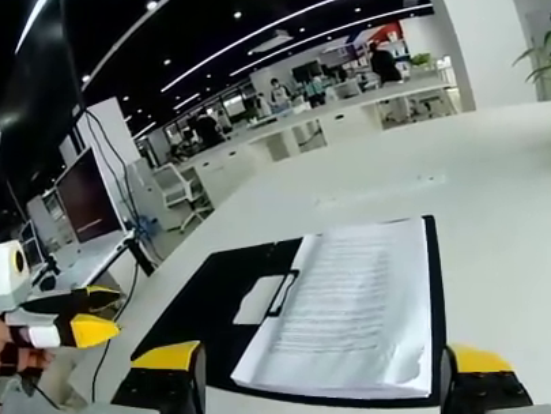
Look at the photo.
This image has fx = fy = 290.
Guess how far the spot at pixel x=538, y=89 is from the lens. Report lengths in mm. Leave out the unit. 1808
Estimate depth: the spot at pixel x=452, y=342. Report lengths in mm. Leave out the unit. 215
Would you say the spot at pixel x=170, y=234 sits under 7000 millimetres away from the camera? yes
How far does the camera sit from the spot at pixel x=90, y=173? Report lengths in mm. Leave out the unit. 621
Camera distance of the spot at pixel x=482, y=87? Report lengths in mm. Leave out the unit. 1994
how far apart the spot at pixel x=95, y=267 and the spot at pixel x=90, y=173
Report lengths in mm. Leave out the unit. 234
What's the distance from my viewpoint to the spot at pixel x=399, y=150? Report lengths in mm. Leave out the unit. 786
Does the spot at pixel x=95, y=267 sit beyond the 1000 millimetres mark from the camera? no
